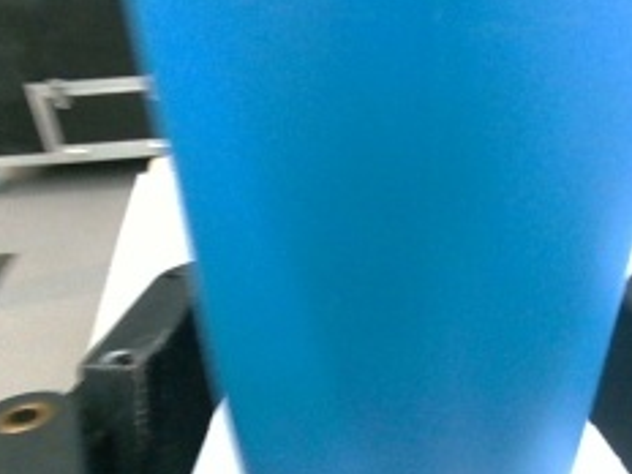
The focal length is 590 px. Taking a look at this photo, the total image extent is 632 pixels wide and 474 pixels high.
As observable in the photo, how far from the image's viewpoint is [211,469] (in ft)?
0.796

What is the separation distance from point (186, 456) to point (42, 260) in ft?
6.084

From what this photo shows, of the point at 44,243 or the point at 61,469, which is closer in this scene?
the point at 61,469

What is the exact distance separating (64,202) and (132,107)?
41.3 centimetres

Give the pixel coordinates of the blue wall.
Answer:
[401,254]

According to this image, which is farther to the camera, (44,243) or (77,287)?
(44,243)

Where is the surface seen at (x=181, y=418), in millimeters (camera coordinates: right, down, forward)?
(-19, 25, 82)

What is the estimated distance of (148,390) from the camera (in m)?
0.073

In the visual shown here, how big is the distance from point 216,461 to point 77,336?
133.3 cm

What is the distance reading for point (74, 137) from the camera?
2189mm

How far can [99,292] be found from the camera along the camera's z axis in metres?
1.614

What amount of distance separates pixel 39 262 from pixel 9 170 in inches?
30.77

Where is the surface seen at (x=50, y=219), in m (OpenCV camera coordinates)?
(-0.872, -0.057, 1.987)

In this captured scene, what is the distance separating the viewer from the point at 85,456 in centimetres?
6.4

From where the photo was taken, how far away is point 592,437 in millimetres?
243

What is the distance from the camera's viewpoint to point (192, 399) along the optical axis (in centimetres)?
8.6

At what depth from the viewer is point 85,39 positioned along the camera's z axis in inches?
79.86

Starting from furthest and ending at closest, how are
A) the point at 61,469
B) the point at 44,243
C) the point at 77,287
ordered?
the point at 44,243
the point at 77,287
the point at 61,469
